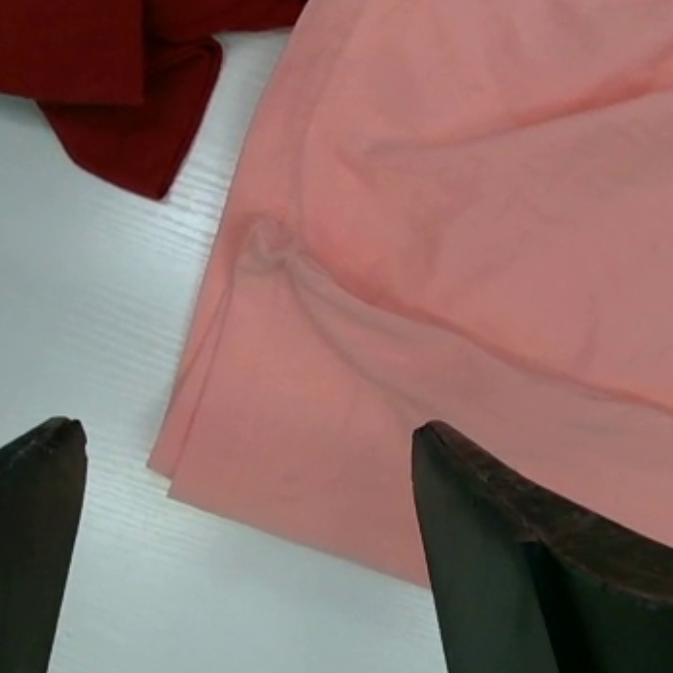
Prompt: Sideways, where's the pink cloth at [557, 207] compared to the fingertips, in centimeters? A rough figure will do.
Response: Around 12 cm to the right.

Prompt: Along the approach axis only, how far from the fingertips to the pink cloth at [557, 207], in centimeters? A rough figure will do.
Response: Estimated 15 cm.

